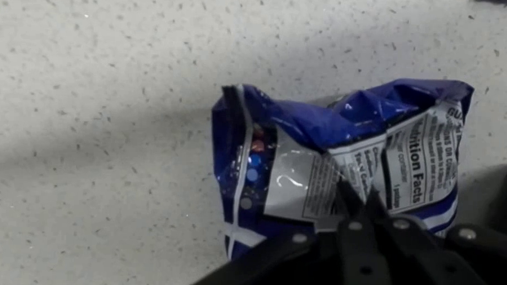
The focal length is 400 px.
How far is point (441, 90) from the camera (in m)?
0.163
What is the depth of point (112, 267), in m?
0.246
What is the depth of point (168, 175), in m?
0.218
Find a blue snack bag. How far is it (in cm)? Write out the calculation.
Location: (293, 176)
Edge pixels: (214, 173), (458, 164)
Span in pixels = √((458 - 214)² + (173 - 164)²) = 244 px
Actual span ≈ 10.1 cm
Distance from the camera = focal length · actual span / span in pixels = 400 · 10.1 / 244 = 16.6 cm
